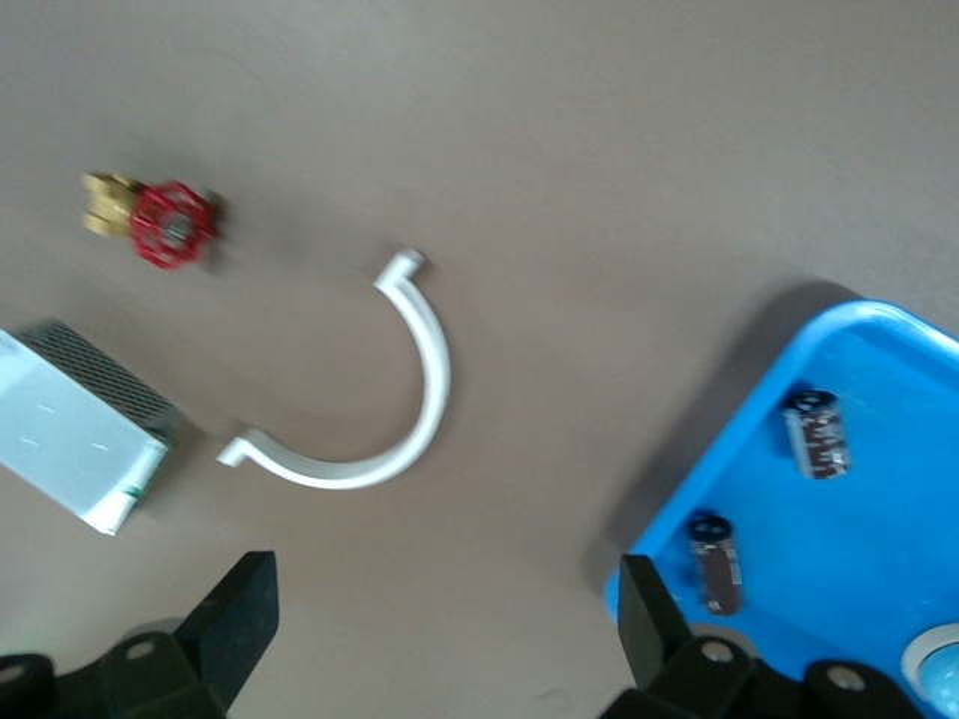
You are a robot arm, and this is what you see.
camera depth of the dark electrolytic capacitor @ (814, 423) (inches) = 13.1
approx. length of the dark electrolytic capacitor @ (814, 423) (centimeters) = 5.2
